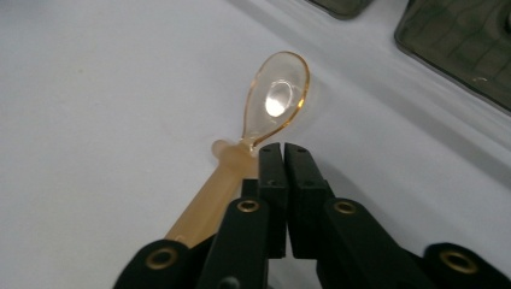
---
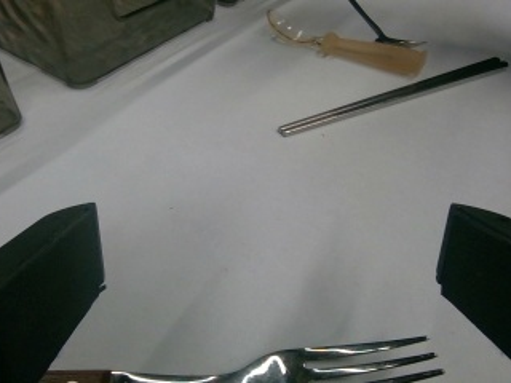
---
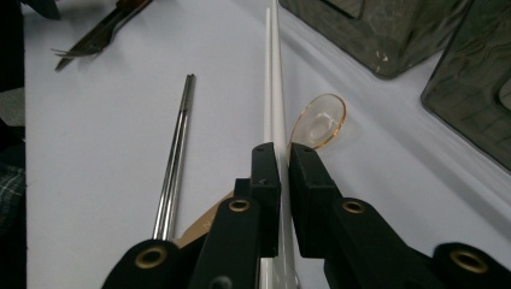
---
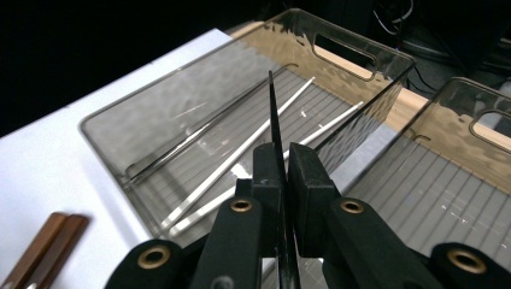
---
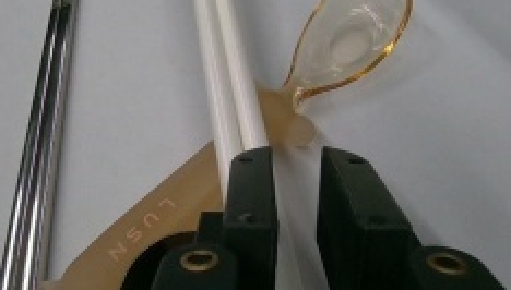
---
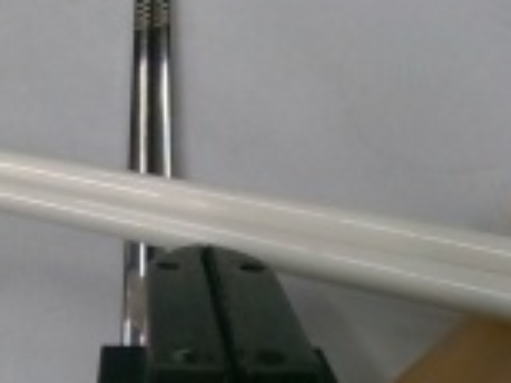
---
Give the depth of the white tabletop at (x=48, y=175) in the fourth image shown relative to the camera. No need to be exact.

Looking through the camera, the white tabletop at (x=48, y=175) in the fourth image shown is about 273 millimeters away.

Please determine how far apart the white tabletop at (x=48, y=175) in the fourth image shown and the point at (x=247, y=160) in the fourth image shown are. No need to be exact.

Measured in 3D, the distance from the white tabletop at (x=48, y=175) in the fourth image shown to the point at (x=247, y=160) in the fourth image shown is 210 millimeters.

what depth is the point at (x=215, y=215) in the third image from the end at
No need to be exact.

Relative to the camera, the point at (x=215, y=215) in the third image from the end sits at a depth of 235 millimeters.

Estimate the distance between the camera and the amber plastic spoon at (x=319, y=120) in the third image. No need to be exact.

The amber plastic spoon at (x=319, y=120) in the third image appears at a camera distance of 178 millimeters.

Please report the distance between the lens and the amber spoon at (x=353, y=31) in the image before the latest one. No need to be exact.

The photo places the amber spoon at (x=353, y=31) in the image before the latest one at a depth of 151 millimeters.

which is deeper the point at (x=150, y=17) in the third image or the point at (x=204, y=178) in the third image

For the point at (x=150, y=17) in the third image versus the point at (x=204, y=178) in the third image, the deeper object is the point at (x=150, y=17) in the third image.

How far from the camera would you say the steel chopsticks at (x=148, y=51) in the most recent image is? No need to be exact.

Seen from the camera, the steel chopsticks at (x=148, y=51) in the most recent image lies at a depth of 155 millimeters.

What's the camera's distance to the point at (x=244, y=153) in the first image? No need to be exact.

The camera sees the point at (x=244, y=153) in the first image at a depth of 103 millimeters.

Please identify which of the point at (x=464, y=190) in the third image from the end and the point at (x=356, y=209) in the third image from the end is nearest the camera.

Of the point at (x=464, y=190) in the third image from the end and the point at (x=356, y=209) in the third image from the end, nearest the camera position is the point at (x=356, y=209) in the third image from the end.

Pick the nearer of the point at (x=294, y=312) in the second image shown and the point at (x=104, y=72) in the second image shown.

For the point at (x=294, y=312) in the second image shown versus the point at (x=104, y=72) in the second image shown, closer to the camera is the point at (x=294, y=312) in the second image shown.

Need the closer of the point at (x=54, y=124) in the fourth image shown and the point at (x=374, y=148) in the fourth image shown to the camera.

Weighing the point at (x=54, y=124) in the fourth image shown against the point at (x=374, y=148) in the fourth image shown for camera distance, the nearer is the point at (x=374, y=148) in the fourth image shown.

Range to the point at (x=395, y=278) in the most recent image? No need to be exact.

The distance between the lens and the point at (x=395, y=278) in the most recent image is 99 millimeters.

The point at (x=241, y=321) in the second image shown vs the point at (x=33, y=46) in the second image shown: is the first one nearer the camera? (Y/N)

Y

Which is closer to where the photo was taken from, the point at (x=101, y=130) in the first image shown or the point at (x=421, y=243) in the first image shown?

When the point at (x=101, y=130) in the first image shown and the point at (x=421, y=243) in the first image shown are compared by distance to the camera, the closer is the point at (x=421, y=243) in the first image shown.

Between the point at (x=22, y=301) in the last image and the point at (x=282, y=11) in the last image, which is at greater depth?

Comparing how far the point at (x=22, y=301) in the last image and the point at (x=282, y=11) in the last image are from the camera, the farther is the point at (x=282, y=11) in the last image.

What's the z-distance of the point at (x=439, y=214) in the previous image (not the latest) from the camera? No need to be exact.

Seen from the camera, the point at (x=439, y=214) in the previous image (not the latest) lies at a depth of 123 millimeters.

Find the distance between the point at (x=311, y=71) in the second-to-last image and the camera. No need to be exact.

Along the camera's viewing axis, the point at (x=311, y=71) in the second-to-last image is 143 millimeters out.

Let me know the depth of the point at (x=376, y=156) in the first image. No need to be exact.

The range from the camera to the point at (x=376, y=156) in the first image is 116 millimeters.

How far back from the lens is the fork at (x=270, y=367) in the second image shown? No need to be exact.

The camera is separated from the fork at (x=270, y=367) in the second image shown by 118 millimeters.

